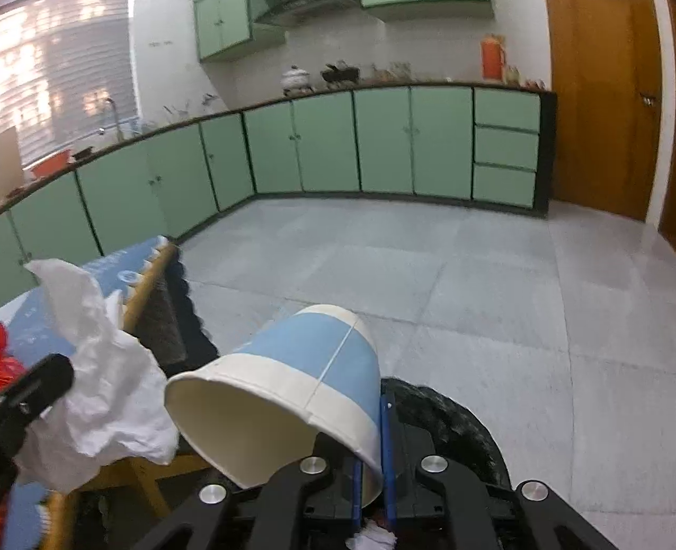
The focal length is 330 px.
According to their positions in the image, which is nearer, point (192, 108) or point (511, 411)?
point (511, 411)

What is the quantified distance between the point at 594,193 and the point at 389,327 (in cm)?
205.5

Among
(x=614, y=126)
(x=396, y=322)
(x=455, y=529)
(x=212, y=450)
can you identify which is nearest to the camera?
(x=455, y=529)

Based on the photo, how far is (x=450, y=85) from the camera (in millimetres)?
1544

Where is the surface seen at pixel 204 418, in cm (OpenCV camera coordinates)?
(-5.5, 5.5, 11.4)

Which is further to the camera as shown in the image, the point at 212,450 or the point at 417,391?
the point at 417,391

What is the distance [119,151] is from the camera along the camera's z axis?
1459 millimetres

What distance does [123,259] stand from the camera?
1.365 feet

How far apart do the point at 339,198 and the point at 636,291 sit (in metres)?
1.927

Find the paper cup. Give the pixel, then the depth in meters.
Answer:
(286, 396), 0.083 meters

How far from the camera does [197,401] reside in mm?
112

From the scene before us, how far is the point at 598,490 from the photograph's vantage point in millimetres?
407

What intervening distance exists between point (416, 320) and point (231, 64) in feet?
10.060

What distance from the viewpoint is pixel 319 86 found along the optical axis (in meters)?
2.338

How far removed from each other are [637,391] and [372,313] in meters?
0.906

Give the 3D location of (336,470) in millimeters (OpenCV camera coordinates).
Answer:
(-1, 51, 75)

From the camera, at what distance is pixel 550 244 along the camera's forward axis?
1.385 metres

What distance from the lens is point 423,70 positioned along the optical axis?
2.005 m
